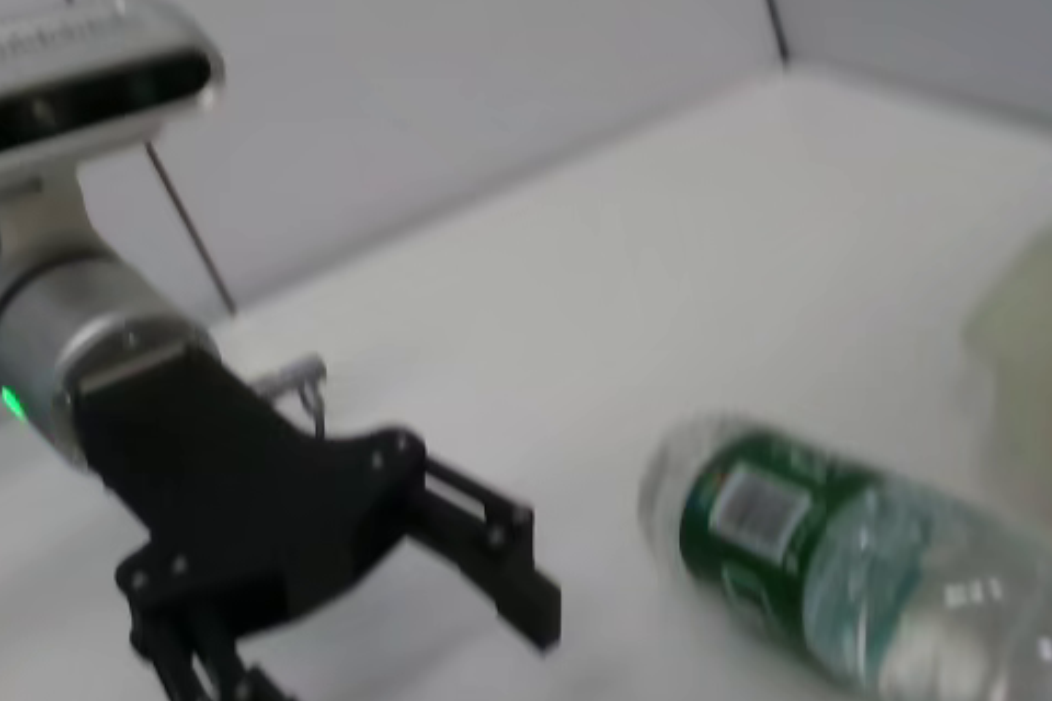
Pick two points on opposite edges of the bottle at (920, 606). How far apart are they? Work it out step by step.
True size ≈ 5.9 cm
Opposite edges: (875, 698), (971, 506)
Size in the image = √((971 − 875)² + (698 − 506)²) = 215 px
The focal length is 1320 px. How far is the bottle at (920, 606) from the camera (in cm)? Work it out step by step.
Depth = focal length × true size ÷ size in the image = 1320 × 5.9 ÷ 215 = 36.2 cm
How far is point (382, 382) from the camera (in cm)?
68.0
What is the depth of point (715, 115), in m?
0.858
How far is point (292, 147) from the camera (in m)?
0.833
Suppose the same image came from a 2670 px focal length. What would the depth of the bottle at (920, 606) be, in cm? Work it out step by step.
Depth = focal length × true size ÷ size in the image = 2670 × 5.9 ÷ 215 = 73.3 cm
